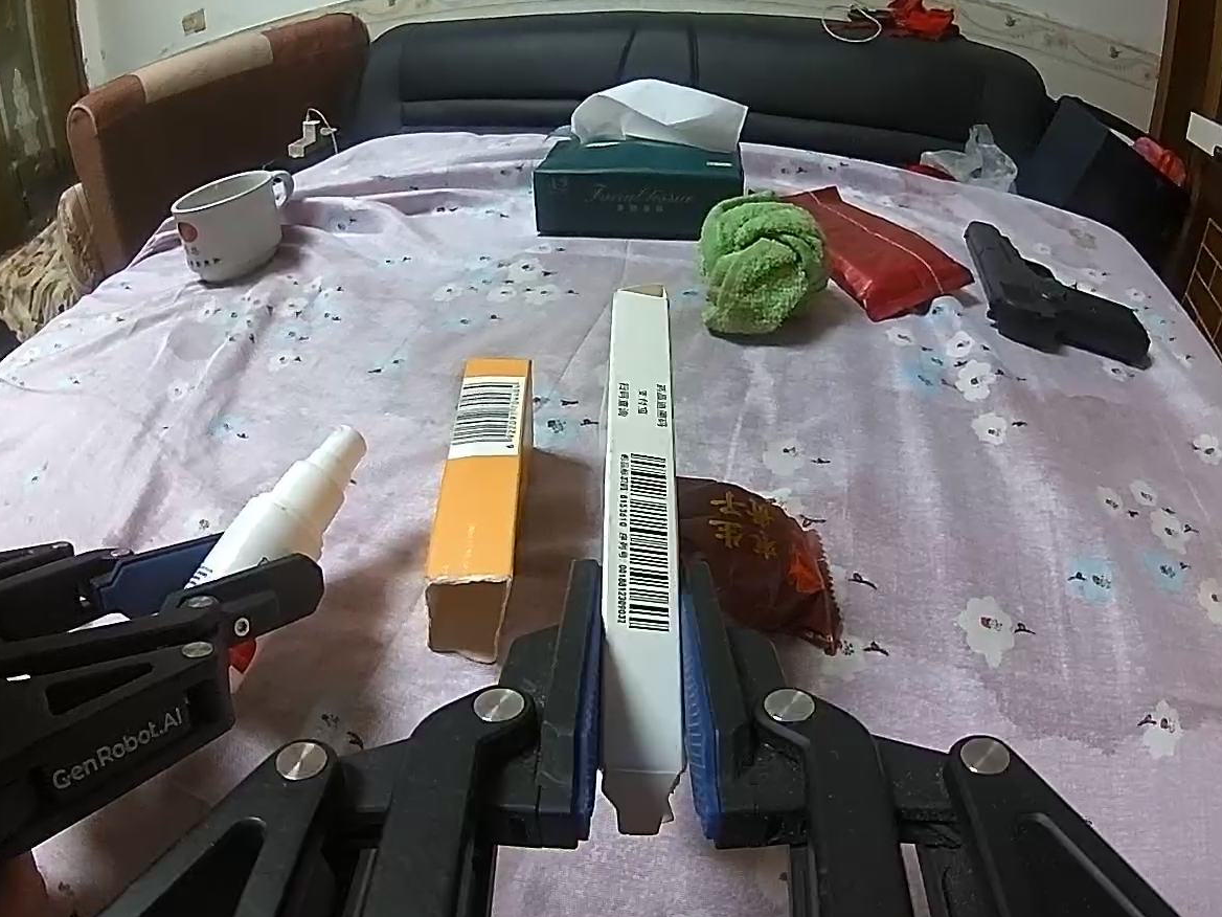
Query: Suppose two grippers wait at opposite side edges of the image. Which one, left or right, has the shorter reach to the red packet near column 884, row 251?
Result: right
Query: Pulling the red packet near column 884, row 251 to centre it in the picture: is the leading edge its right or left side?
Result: left
